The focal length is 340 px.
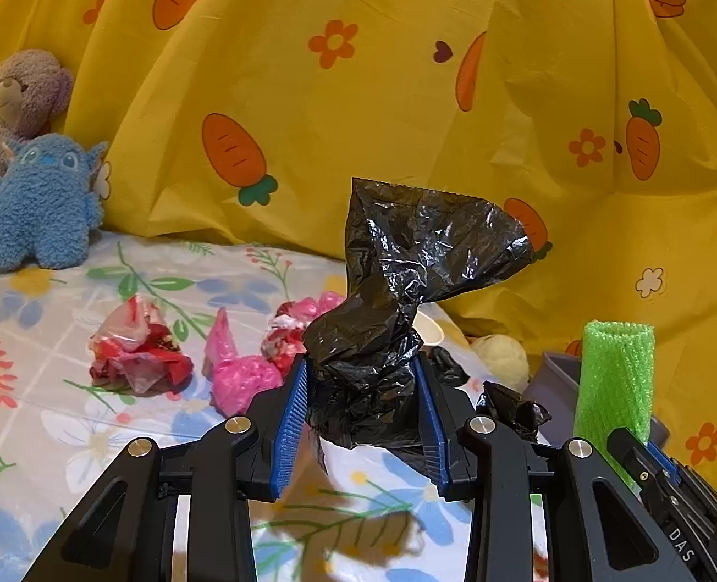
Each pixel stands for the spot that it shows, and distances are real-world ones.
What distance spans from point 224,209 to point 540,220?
594 millimetres

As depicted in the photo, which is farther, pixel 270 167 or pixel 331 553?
pixel 270 167

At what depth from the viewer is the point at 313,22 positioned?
373 mm

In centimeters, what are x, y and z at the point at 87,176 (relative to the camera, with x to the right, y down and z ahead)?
(-37.5, -15.5, 32.8)

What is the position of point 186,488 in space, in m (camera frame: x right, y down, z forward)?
(-0.041, 0.047, 0.062)

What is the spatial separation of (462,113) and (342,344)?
41.0cm

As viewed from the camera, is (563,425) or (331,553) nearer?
(331,553)

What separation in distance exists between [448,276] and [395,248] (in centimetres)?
2.1

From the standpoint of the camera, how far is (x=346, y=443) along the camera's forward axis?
0.115 meters

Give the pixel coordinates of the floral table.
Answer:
[90, 441]

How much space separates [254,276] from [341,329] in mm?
365

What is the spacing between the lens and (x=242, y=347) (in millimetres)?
332

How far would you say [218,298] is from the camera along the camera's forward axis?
15.13 inches

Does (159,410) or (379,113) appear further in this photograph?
(379,113)

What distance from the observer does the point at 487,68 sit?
0.452 meters

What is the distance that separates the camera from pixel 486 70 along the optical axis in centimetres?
45.3

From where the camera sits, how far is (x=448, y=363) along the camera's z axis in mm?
307

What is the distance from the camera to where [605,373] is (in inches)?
6.00
